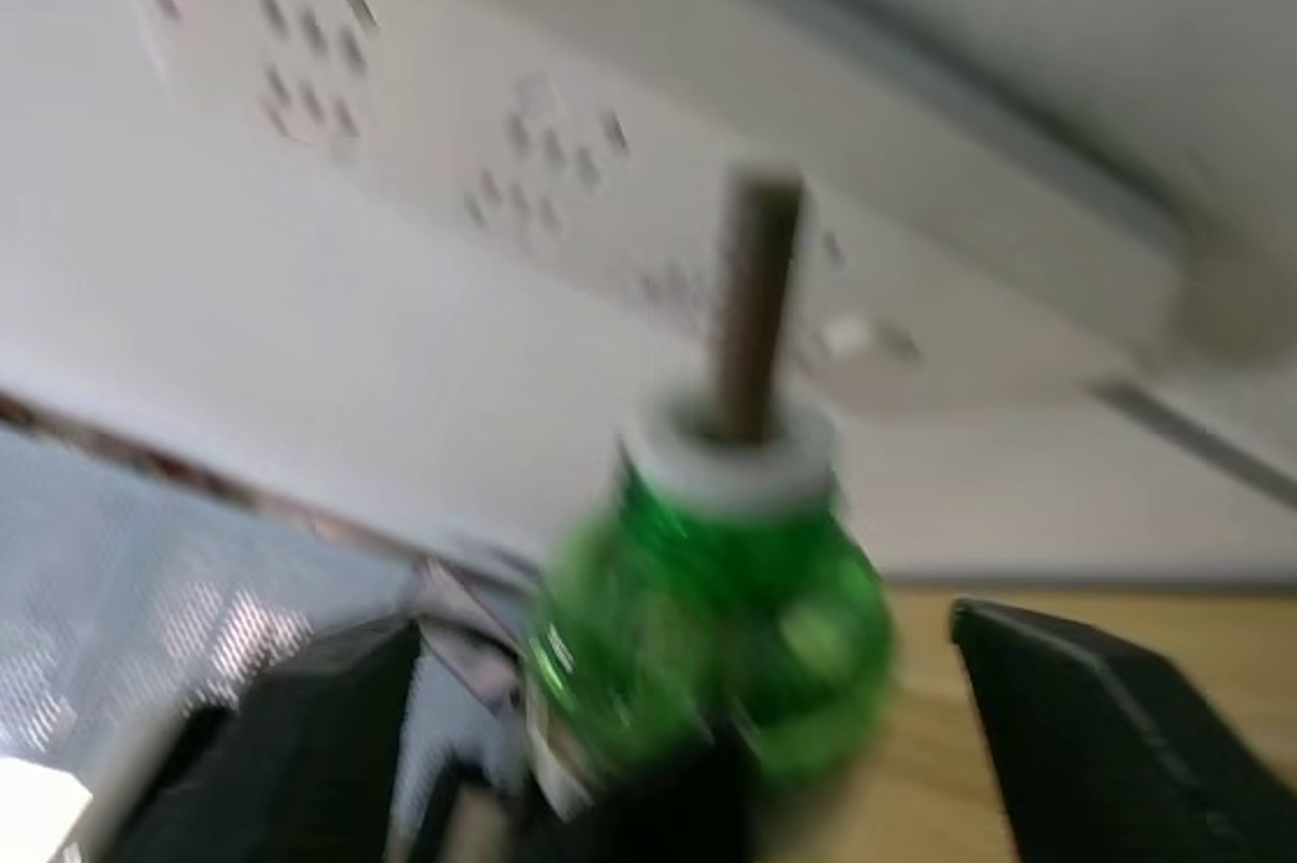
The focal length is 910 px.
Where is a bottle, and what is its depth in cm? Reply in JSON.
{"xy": [713, 597], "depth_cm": 9.2}
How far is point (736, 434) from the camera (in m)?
0.090
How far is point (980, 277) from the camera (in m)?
0.149
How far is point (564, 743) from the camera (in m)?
0.110
